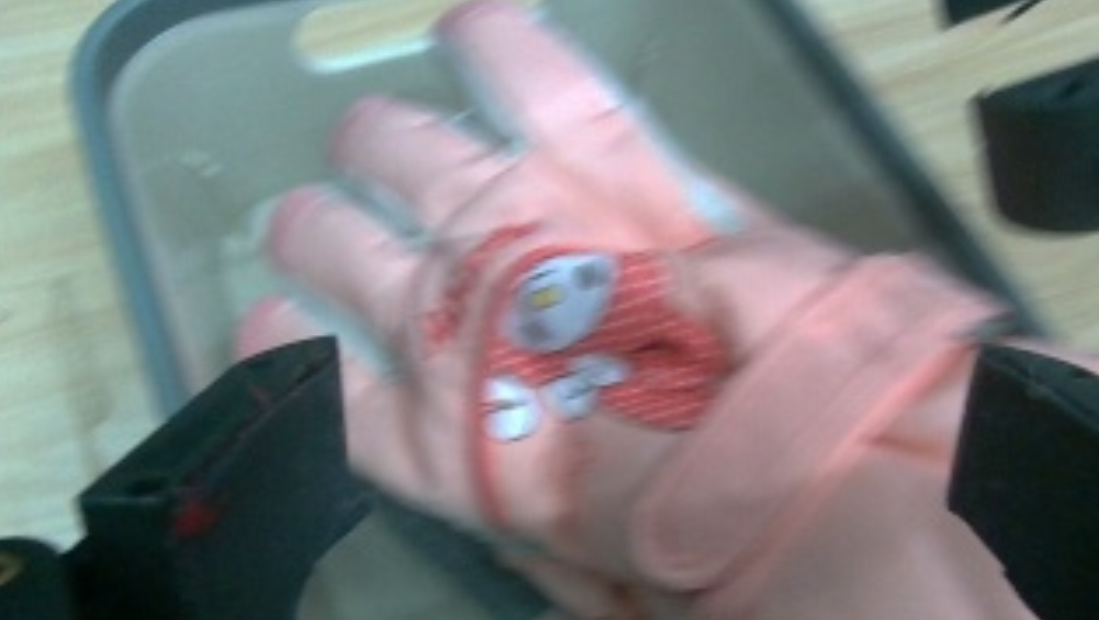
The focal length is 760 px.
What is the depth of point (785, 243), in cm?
14.8
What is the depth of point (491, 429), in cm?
14.9
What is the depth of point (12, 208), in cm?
25.7
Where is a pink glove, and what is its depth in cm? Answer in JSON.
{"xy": [663, 394], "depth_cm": 14.3}
